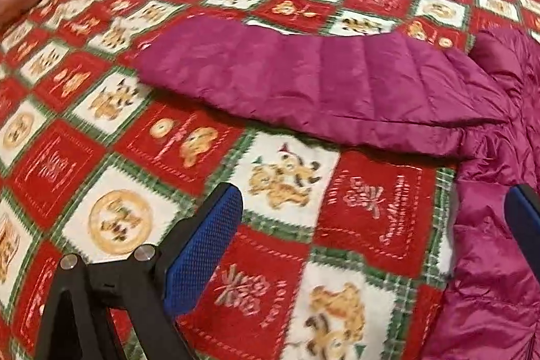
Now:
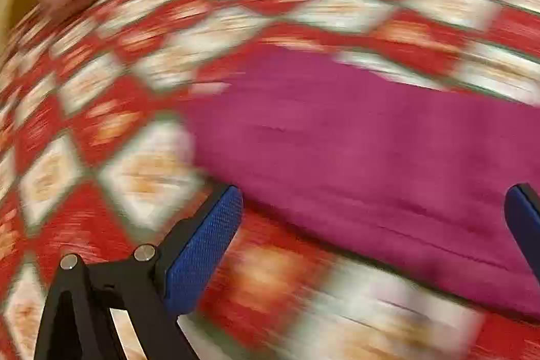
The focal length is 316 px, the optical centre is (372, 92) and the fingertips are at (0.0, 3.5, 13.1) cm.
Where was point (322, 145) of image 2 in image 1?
[231, 64]
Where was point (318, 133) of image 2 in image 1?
[227, 58]
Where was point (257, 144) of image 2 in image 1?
[188, 68]
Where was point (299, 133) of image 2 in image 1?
[214, 59]
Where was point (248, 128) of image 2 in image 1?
[181, 59]
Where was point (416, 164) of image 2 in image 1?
[292, 71]
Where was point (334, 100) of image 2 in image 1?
[235, 42]
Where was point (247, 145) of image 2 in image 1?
[181, 68]
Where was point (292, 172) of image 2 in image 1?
[212, 79]
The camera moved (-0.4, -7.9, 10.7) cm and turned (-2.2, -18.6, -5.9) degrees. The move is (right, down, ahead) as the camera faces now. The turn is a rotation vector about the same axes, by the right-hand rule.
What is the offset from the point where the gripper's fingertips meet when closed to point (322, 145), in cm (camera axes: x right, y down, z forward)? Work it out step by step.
In image 1: (231, 64)
Lens distortion: significant, but it mostly cancels in the depth
Corrected for the turn = (231, 64) rotated by (2.2, 18.6, 5.9) degrees = (345, 46)
Parallax in y = 46 - 145 = -99 px
Pixels from centre = 46 - 92 = -46 px
Depth = (focal length × move down - pixels from centre × move ahead) / parallax = (316 × (-7.9) - (-46) × 10.7) / (-99) = (-2496.4 - (-492.2)) / (-99) = -2004.2 / (-99) = 20.2 cm
Right of the camera = (x - centre x) × depth / focal length = (322 - 372) × 20.2 / 316 = -3.2 cm
Down from the camera = (y - centre y) × depth / focal length = (145 - 92) × 20.2 / 316 = 3.4 cm
Offset = (right, down, depth) - fingertips = (-3.2, 3.4, 20.2) - (0.0, 3.5, 13.1) = (-3.2, -0.1, 7.1) cm
Between the fingers? no
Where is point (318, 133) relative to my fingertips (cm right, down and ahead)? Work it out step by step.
In image 1: (227, 58)
Lens distortion: significant, but it mostly cancels in the depth
Corrected for the turn = (227, 58) rotated by (2.2, 18.6, 5.9) degrees = (342, 40)
Parallax in y = 40 - 133 = -93 px
Pixels from centre = 40 - 92 = -52 px
Depth = (focal length × move down - pixels from centre × move ahead) / parallax = (316 × (-7.9) - (-52) × 10.7) / (-93) = (-2496.4 - (-556.4)) / (-93) = -1940 / (-93) = 20.9 cm
Right of the camera = (x - centre x) × depth / focal length = (318 - 372) × 20.9 / 316 = -3.6 cm
Down from the camera = (y - centre y) × depth / focal length = (133 - 92) × 20.9 / 316 = 2.7 cm
Offset = (right, down, depth) - fingertips = (-3.6, 2.7, 20.9) - (0.0, 3.5, 13.1) = (-3.6, -0.8, 7.8) cm
Between the fingers? no
